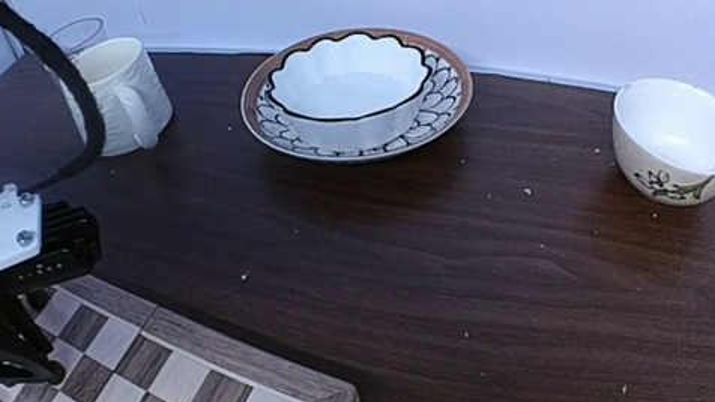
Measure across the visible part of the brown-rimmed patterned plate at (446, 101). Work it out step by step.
Real span ≈ 20.4 cm
Edge pixels: (242, 96), (470, 96)
Span in the image = 470 − 242 = 228 px
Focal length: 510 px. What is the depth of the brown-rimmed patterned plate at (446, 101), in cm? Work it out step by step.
Distance from the camera = focal length × real span ÷ span in the image = 510 × 20.4 ÷ 228 = 45.6 cm
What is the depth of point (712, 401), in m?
0.244
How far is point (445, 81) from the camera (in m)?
0.440
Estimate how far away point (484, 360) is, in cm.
29.2
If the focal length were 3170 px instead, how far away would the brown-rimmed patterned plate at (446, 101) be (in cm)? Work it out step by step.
Distance from the camera = focal length × real span ÷ span in the image = 3170 × 20.4 ÷ 228 = 283.6 cm
